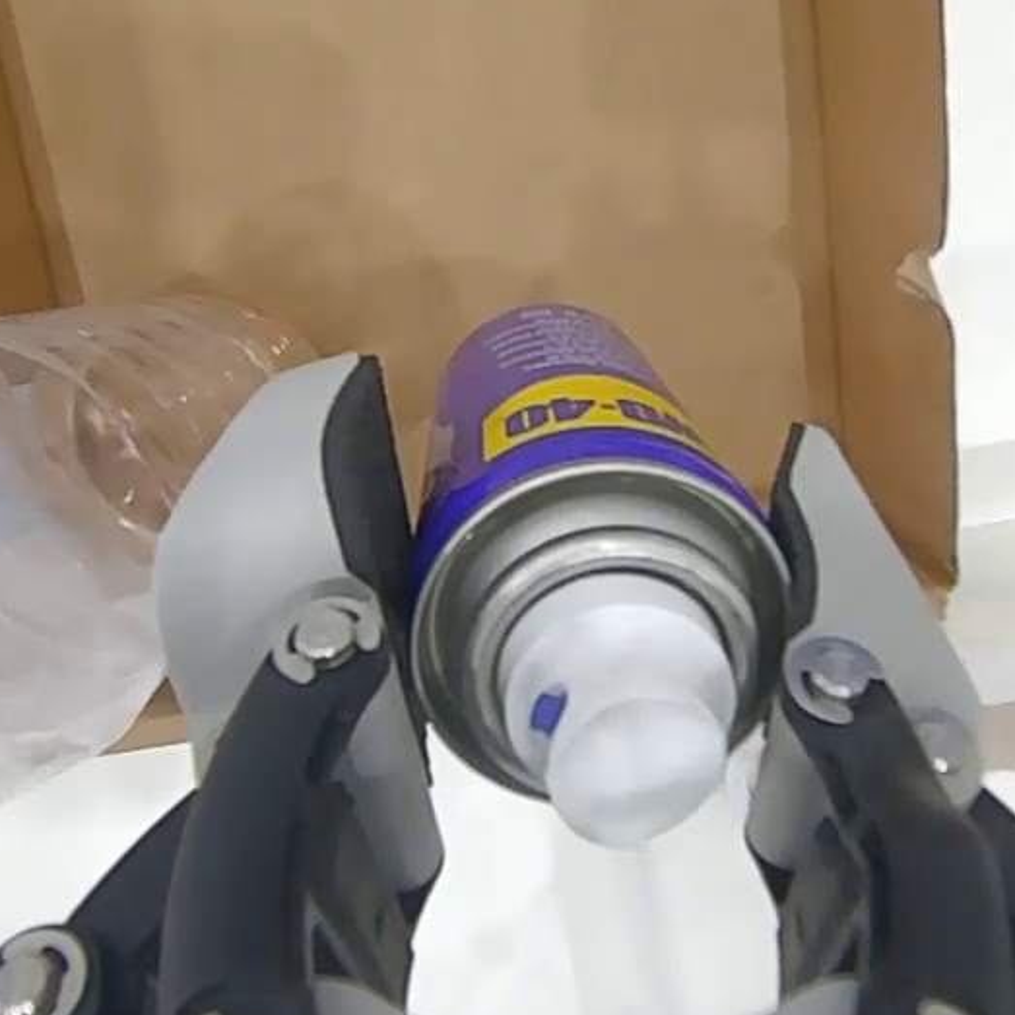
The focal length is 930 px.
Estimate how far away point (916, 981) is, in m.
0.067
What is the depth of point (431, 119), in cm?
23.4
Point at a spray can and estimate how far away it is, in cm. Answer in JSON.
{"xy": [600, 585], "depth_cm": 10.2}
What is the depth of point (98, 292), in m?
0.236
